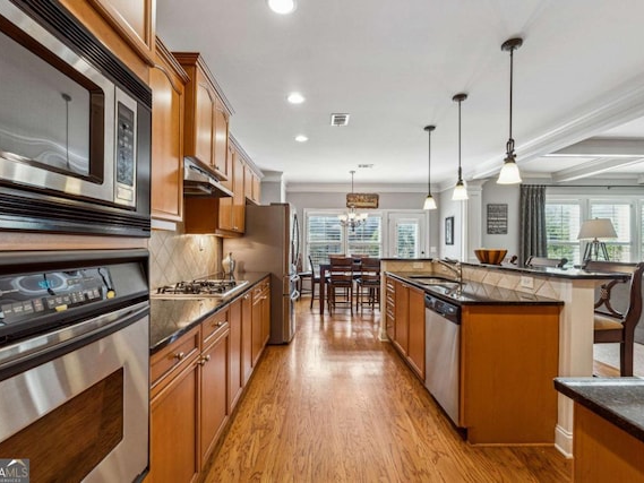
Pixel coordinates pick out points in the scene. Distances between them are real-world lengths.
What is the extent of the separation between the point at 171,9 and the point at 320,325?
414 centimetres

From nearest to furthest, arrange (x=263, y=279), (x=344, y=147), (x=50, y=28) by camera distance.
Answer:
(x=50, y=28) < (x=263, y=279) < (x=344, y=147)

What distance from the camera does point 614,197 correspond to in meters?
6.89

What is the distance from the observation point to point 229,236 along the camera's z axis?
156 inches

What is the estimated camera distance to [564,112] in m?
3.41

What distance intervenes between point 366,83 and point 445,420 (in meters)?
2.65

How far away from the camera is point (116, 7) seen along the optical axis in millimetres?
862

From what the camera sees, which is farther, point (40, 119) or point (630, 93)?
point (630, 93)

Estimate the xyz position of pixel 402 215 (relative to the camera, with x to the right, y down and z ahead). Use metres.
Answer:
(1.83, -0.59, 7.60)

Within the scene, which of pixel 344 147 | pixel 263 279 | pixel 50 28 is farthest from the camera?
pixel 344 147

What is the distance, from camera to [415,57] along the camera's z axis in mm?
2367

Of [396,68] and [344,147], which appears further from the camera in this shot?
[344,147]

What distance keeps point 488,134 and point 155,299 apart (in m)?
4.03

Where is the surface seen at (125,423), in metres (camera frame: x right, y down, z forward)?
(-0.50, 0.47, 0.85)

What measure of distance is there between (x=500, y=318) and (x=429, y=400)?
0.98 metres

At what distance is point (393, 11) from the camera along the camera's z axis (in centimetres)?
191

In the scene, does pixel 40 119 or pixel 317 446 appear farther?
pixel 317 446

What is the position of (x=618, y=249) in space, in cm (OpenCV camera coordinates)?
(610, 16, 691)

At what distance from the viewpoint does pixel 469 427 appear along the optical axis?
6.81ft

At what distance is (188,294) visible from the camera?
2248 mm

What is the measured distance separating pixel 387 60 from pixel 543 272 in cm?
183

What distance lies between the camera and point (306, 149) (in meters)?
4.80

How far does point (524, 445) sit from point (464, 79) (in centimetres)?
265
